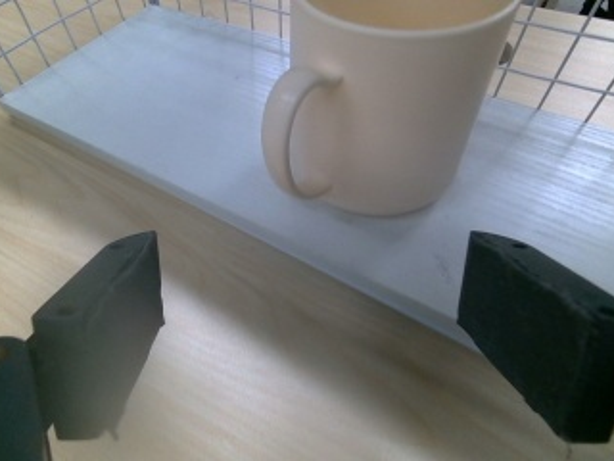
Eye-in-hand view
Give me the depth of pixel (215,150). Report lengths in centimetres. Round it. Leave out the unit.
23
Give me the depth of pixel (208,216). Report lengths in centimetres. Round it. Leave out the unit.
22
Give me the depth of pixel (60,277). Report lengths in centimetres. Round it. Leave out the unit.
20
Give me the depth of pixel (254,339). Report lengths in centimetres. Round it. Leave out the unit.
18
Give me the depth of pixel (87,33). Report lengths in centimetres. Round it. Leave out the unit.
34
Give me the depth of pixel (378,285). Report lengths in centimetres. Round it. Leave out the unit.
18
